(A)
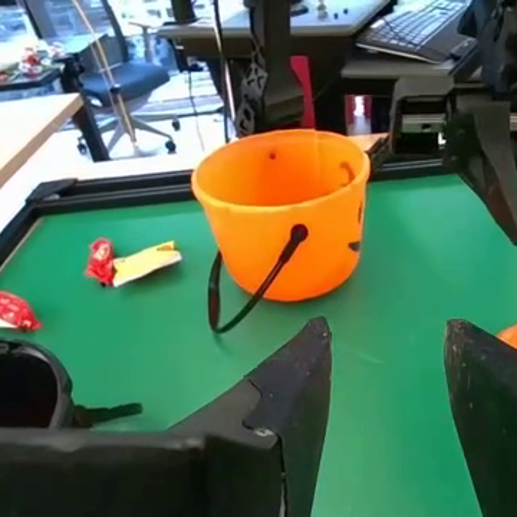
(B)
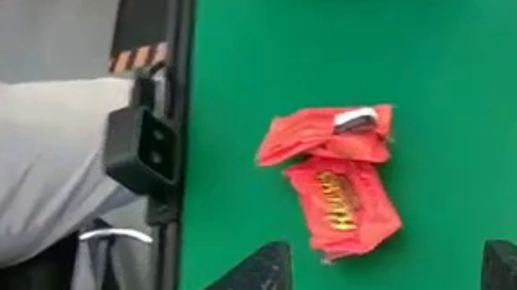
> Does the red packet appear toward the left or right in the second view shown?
Right
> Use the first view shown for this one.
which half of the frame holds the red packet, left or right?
Left
